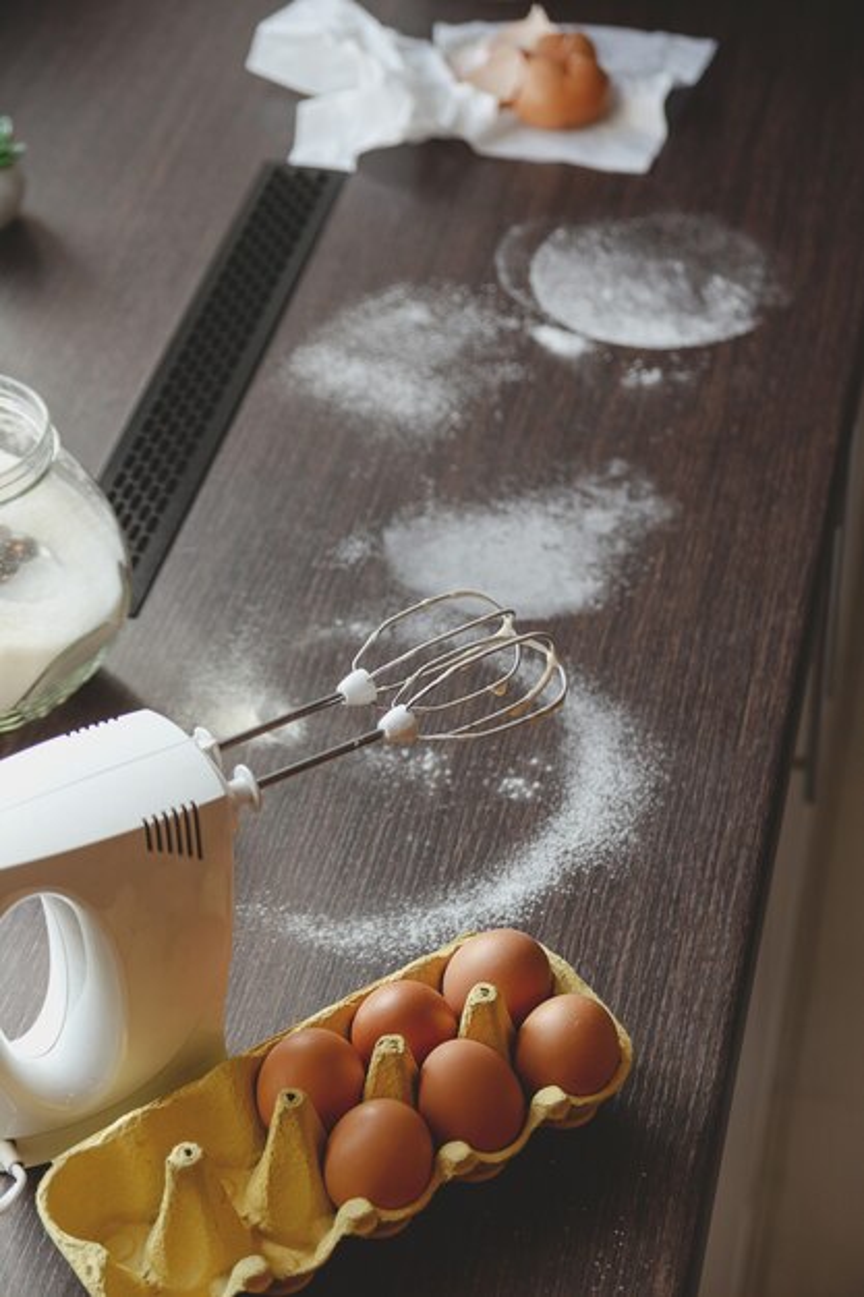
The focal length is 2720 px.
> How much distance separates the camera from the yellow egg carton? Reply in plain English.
Approximately 40.0 in.
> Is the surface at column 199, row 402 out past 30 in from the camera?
Yes.
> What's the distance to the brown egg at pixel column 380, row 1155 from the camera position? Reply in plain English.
The camera is 39.6 in from the brown egg at pixel column 380, row 1155.
